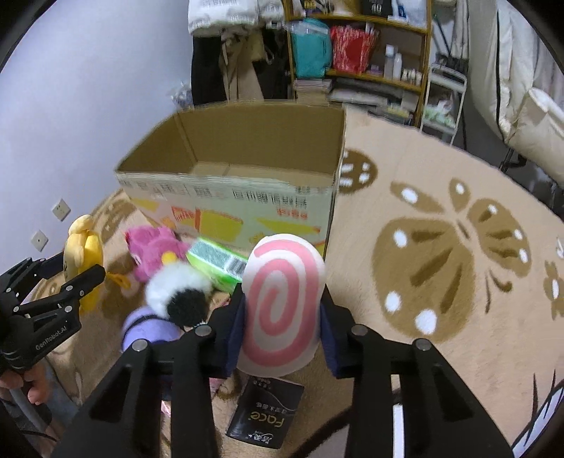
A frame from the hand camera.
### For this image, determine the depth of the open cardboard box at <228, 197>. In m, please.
approx. 0.168 meters

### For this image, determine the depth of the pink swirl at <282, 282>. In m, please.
approx. 0.110 meters

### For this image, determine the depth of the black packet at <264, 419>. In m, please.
approx. 0.120 meters

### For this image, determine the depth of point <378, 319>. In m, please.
approx. 0.184 meters

